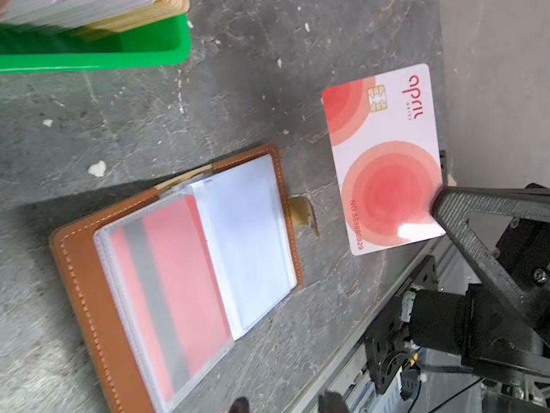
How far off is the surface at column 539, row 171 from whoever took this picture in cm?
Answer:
59.0cm
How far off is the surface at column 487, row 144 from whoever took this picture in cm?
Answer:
62.6cm
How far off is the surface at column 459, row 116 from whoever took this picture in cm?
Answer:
64.0cm
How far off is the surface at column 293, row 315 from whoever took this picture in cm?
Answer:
29.5cm
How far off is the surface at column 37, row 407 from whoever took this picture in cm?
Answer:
16.3cm
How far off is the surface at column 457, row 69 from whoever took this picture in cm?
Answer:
62.1cm
